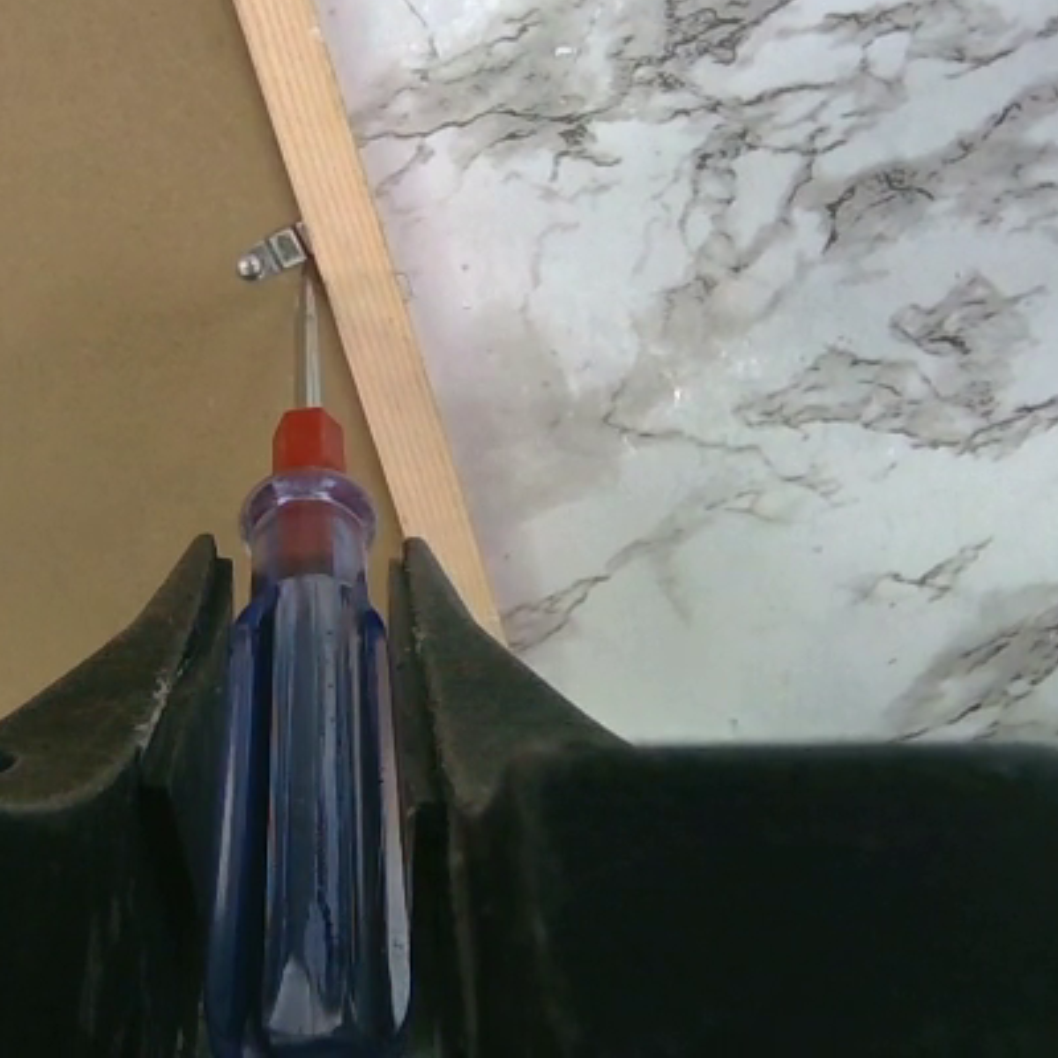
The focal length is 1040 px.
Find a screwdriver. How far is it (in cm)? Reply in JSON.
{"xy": [305, 964], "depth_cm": 9.0}
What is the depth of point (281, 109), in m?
0.224
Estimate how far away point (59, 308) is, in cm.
23.6
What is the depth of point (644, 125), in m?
0.231
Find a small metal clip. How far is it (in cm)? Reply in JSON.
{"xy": [281, 249], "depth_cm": 23.4}
